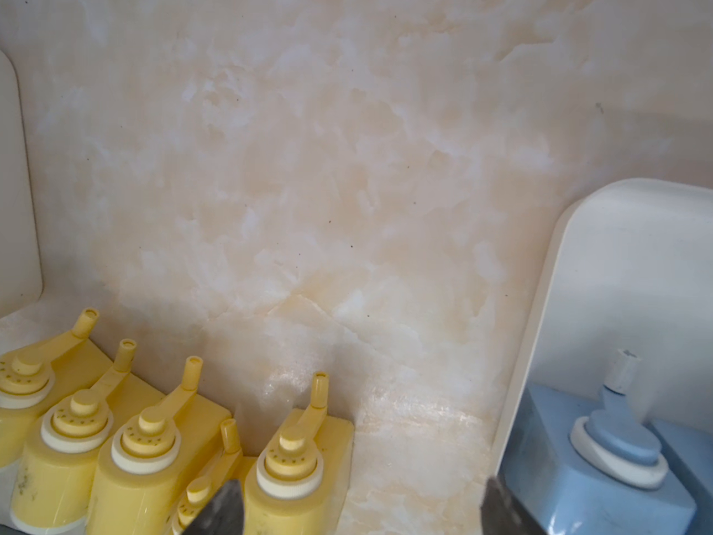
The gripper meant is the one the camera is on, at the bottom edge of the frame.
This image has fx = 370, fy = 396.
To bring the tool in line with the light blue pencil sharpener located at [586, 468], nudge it right.
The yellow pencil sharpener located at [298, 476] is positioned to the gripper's left.
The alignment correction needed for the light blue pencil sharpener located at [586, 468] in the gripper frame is 9.2 centimeters right and 4.0 centimeters down.
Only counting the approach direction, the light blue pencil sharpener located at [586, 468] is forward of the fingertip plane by 4.6 centimeters.
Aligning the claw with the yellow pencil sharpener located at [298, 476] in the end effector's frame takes 3.3 centimeters left and 7.1 centimeters down.
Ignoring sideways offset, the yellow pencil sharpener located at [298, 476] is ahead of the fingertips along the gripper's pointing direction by 6.6 centimeters.
